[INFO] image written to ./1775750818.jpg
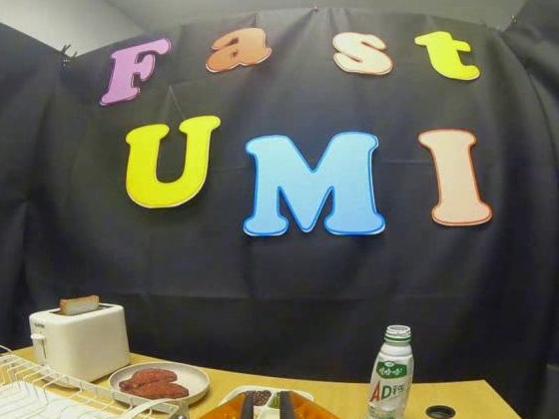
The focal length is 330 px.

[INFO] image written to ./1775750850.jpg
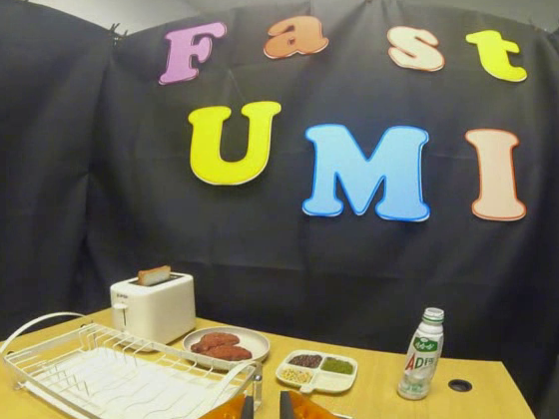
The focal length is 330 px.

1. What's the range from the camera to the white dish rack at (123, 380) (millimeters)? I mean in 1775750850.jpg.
460 millimeters.
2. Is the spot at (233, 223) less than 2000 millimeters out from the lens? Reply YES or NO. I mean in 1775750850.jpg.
YES.
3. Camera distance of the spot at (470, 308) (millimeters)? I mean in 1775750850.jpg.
734 millimeters.
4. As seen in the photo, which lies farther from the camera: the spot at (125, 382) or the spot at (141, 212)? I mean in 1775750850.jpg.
The spot at (141, 212).
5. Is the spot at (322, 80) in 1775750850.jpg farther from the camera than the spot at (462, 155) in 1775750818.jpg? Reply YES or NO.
YES.
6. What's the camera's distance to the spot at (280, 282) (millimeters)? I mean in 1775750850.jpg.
892 millimeters.
